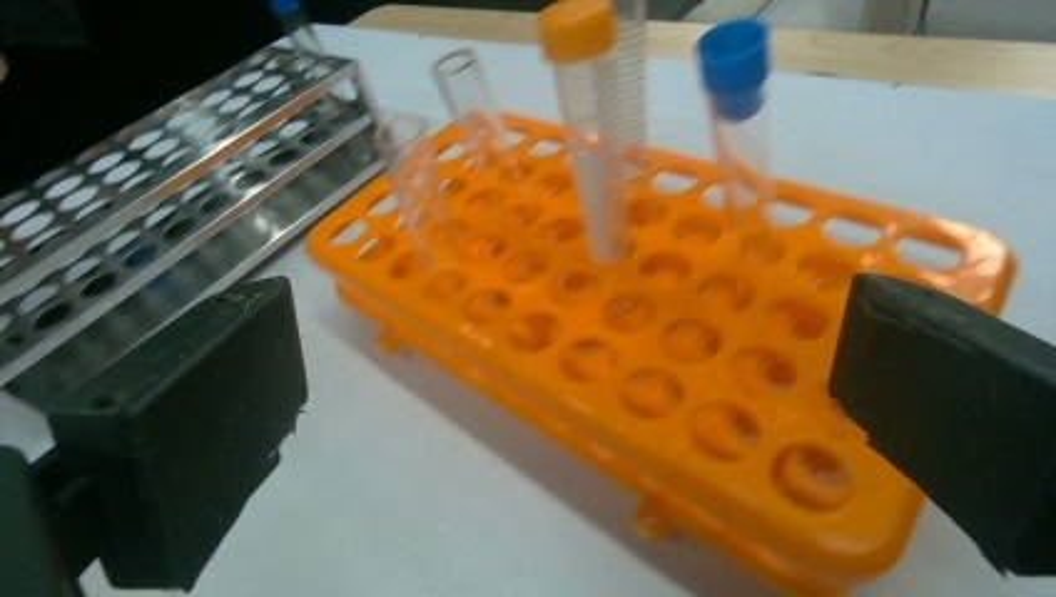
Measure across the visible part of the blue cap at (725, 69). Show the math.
Actual span ≈ 1.6 cm
Edges: (701, 69), (768, 69)
Span in pixels = 768 - 701 = 67 px
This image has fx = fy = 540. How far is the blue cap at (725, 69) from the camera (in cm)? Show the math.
Distance = focal length * actual span / span in pixels = 540 * 1.6 / 67 = 12.9 cm
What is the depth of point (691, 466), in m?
0.139
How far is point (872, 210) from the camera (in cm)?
18.5
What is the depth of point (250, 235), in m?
0.310
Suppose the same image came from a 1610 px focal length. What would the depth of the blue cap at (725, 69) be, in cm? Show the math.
Distance = focal length * actual span / span in pixels = 1610 * 1.6 / 67 = 38.4 cm
